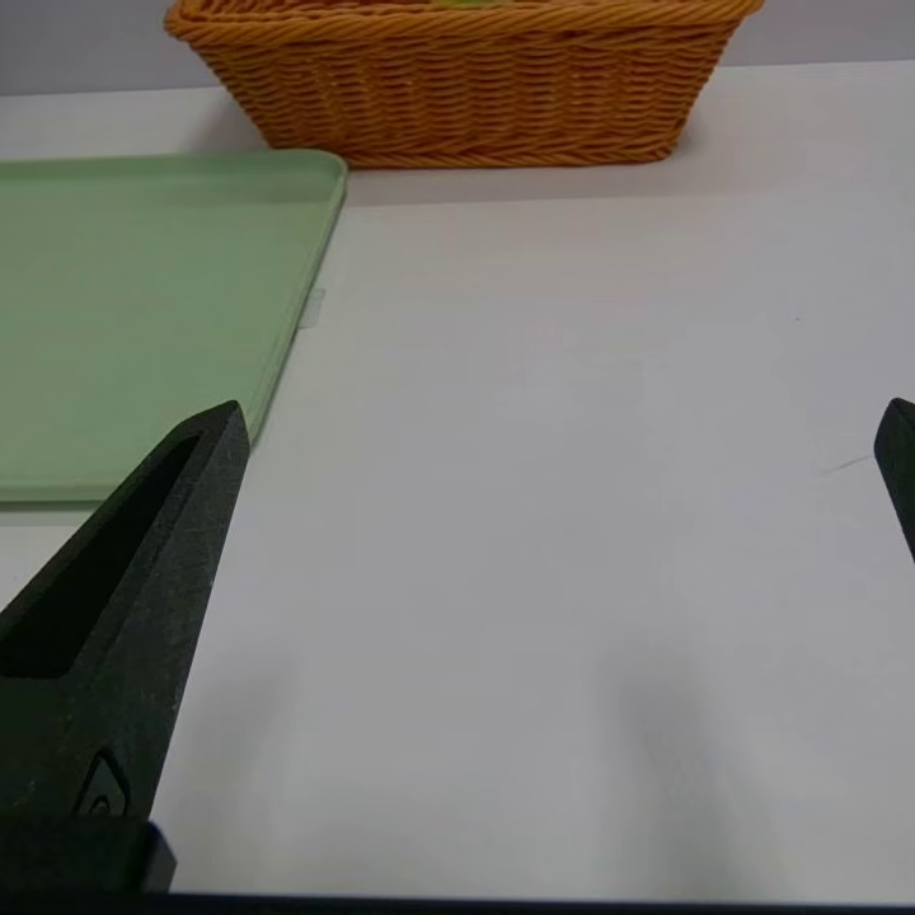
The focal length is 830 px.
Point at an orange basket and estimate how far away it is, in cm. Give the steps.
Position in the image: (406, 84)
Opposite edges: (224, 83), (703, 83)
Span in the image = 703 - 224 = 479 px
Actual span: about 24.2 cm
Depth = focal length * actual span / span in the image = 830 * 24.2 / 479 = 41.9 cm
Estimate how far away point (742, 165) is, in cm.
44.1
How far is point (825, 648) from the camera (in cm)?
21.6
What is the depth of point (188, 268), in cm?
38.2
